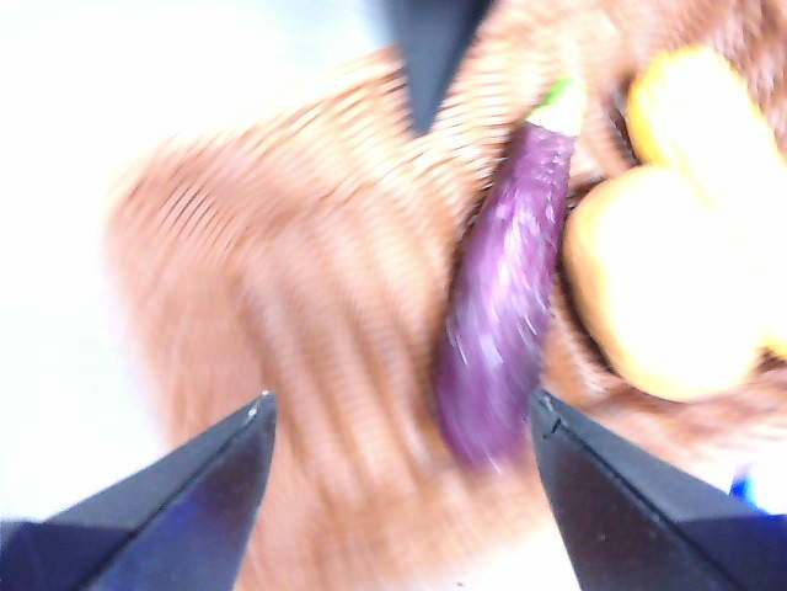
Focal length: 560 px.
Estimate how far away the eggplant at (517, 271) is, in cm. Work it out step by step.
Real size ≈ 3.7 cm
Edges: (459, 260), (552, 278)
Apparent size = √((552 − 459)² + (278 − 260)²) = 95 px
Distance from the camera = focal length × real size / apparent size = 560 × 3.7 / 95 = 21.8 cm
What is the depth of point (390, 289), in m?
0.234
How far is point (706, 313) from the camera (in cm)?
20.0
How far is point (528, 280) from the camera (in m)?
0.211
